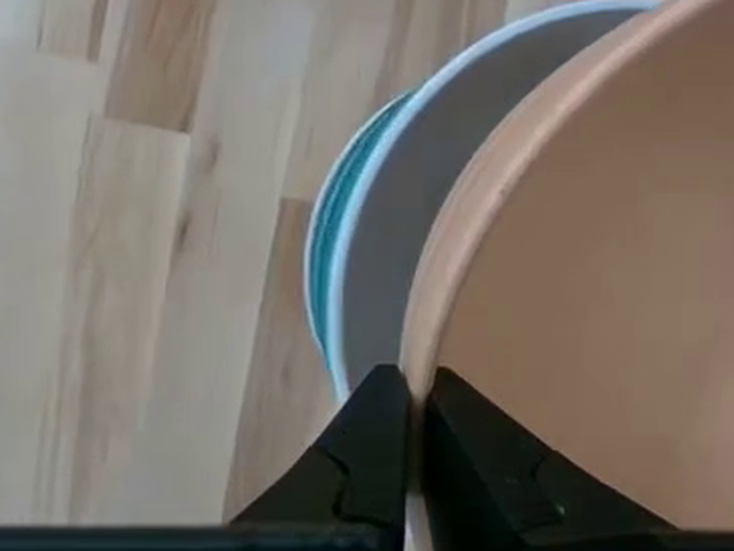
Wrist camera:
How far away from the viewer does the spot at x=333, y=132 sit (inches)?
It's 12.2 in away.
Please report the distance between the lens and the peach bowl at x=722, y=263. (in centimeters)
I'd say 13.5 cm.
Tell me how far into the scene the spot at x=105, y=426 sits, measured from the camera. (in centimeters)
30.3 cm, roughly.
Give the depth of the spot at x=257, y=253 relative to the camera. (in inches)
Estimated at 12.1 in.
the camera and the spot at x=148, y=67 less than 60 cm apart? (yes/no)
yes
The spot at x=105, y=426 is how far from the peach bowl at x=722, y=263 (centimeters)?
Around 26.8 cm.
